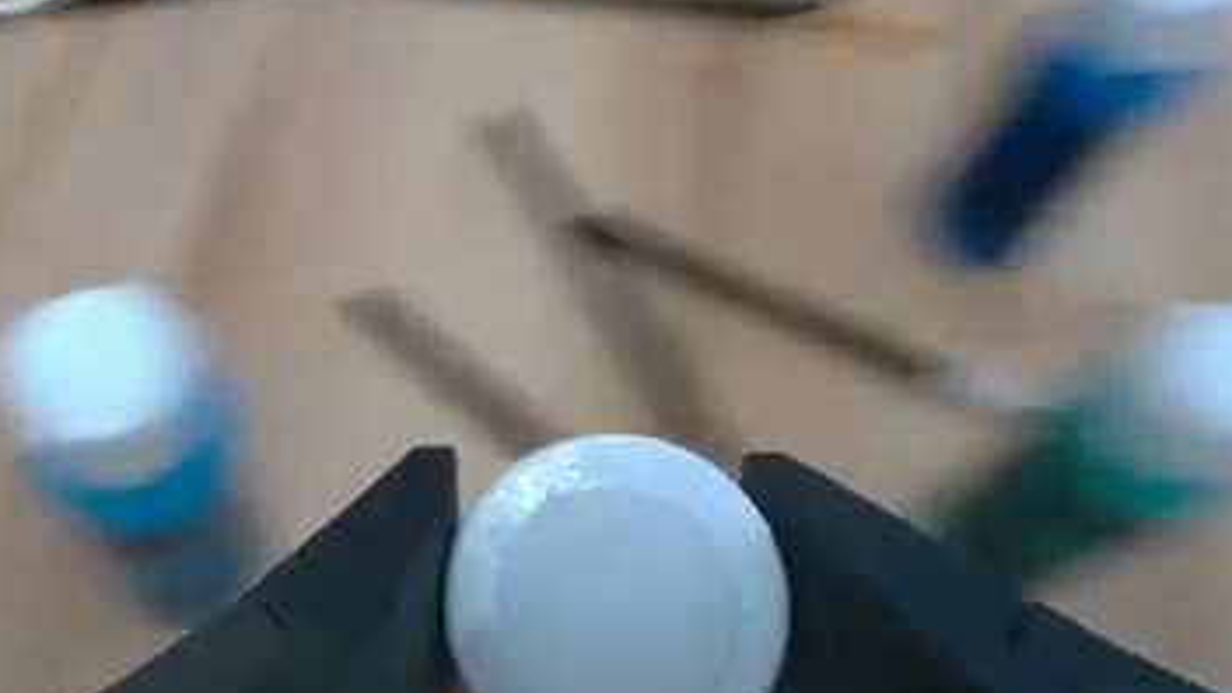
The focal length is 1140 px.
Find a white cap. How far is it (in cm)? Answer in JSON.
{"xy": [614, 561], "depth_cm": 8.6}
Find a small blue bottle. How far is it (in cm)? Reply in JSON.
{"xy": [1128, 50], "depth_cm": 24.6}
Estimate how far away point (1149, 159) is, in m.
0.340
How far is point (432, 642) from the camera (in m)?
0.085
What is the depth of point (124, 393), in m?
0.169
